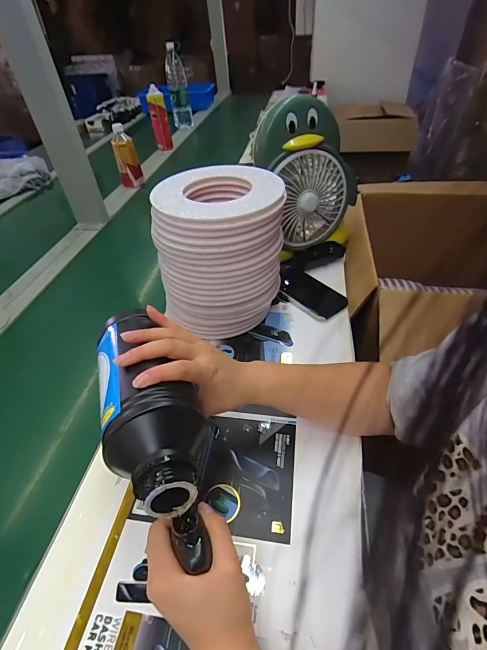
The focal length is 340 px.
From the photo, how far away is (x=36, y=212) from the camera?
1.184 meters

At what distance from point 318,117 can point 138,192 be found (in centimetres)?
72.0

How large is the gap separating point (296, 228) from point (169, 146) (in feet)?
3.057

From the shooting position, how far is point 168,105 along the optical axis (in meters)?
1.694

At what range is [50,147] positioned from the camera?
83.6 centimetres

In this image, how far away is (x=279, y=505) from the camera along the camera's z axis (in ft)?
1.294

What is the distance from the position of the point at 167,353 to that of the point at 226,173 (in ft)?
1.141

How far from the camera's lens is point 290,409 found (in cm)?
42.2

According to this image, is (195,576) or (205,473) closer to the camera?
(195,576)

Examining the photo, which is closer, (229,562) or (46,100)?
(229,562)

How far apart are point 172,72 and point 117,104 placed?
26.16 inches

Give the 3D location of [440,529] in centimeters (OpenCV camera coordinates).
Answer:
(16.8, 17.4, 29.2)

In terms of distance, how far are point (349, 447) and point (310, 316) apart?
245 mm

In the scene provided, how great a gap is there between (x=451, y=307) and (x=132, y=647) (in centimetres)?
58.1

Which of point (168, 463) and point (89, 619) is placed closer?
point (168, 463)

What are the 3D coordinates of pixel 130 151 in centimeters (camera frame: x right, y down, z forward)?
(-35.4, -54.6, 107.7)

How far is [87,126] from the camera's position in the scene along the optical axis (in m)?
1.750

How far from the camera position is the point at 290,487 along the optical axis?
0.407 meters

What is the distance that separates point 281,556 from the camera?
14.11 inches

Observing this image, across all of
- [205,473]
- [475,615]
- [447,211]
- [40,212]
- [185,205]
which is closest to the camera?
[475,615]

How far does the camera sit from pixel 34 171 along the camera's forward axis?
47.25 inches

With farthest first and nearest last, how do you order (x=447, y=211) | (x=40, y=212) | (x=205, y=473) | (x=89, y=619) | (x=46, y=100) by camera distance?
(x=40, y=212)
(x=447, y=211)
(x=46, y=100)
(x=205, y=473)
(x=89, y=619)

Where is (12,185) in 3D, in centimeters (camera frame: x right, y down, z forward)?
(-77.4, -46.7, 114.9)
